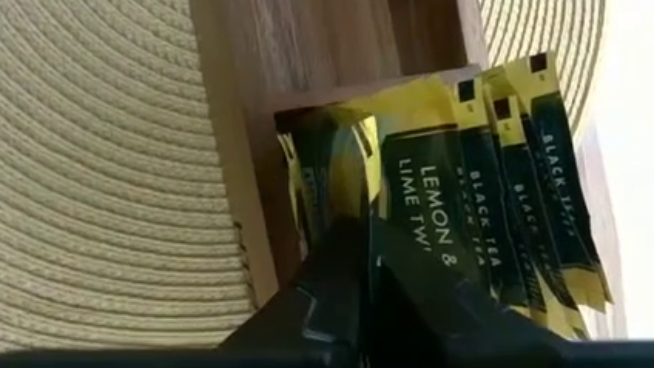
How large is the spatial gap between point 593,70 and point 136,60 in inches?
7.96

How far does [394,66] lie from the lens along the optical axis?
0.188 meters

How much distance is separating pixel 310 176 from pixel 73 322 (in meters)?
0.099

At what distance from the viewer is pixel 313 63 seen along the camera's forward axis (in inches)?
6.94

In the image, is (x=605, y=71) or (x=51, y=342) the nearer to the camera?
(x=51, y=342)

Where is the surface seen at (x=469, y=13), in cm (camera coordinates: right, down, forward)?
(4.4, -5.3, 15.2)

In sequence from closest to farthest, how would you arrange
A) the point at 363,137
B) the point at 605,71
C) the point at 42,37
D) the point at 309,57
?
the point at 363,137, the point at 42,37, the point at 309,57, the point at 605,71

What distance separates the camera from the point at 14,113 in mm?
148

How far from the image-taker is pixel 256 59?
131 mm

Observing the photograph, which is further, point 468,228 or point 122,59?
point 122,59

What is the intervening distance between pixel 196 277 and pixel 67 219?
45 mm

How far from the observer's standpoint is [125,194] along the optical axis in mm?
162

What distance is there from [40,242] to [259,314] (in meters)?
0.117

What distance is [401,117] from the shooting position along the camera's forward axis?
11.8cm

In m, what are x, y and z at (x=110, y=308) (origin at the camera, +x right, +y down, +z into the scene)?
(-0.069, 0.040, 0.161)

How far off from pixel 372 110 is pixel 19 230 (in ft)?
0.370

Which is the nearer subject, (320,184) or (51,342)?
(320,184)

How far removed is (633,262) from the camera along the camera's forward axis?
0.253 m

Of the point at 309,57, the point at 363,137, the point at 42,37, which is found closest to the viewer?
the point at 363,137

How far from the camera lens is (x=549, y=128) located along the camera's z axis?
0.390 ft

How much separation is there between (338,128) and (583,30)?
18.3 centimetres

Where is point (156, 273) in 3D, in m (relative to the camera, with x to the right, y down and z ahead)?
(-0.056, 0.029, 0.166)

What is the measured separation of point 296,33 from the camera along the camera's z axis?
0.570 feet
